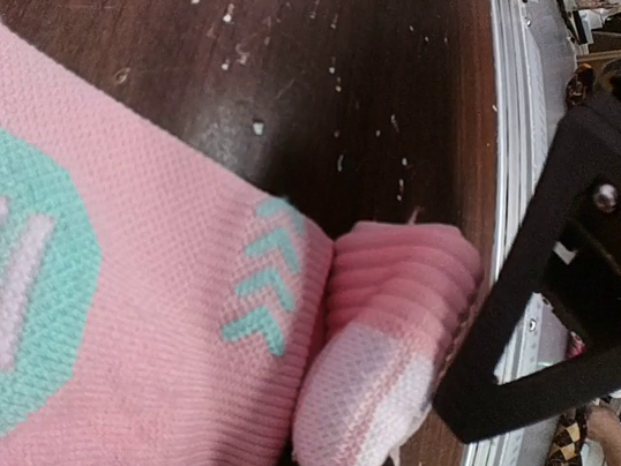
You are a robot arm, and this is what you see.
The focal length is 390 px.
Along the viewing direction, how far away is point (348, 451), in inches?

Around 2.6 inches.

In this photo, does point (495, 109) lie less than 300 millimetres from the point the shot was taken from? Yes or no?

Yes.

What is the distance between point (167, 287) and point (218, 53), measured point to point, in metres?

Around 0.055 metres.

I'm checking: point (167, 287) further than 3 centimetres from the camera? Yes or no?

Yes.

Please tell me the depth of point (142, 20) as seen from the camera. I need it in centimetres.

Around 7.0 centimetres.

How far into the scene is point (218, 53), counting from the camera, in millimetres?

Around 84 millimetres.

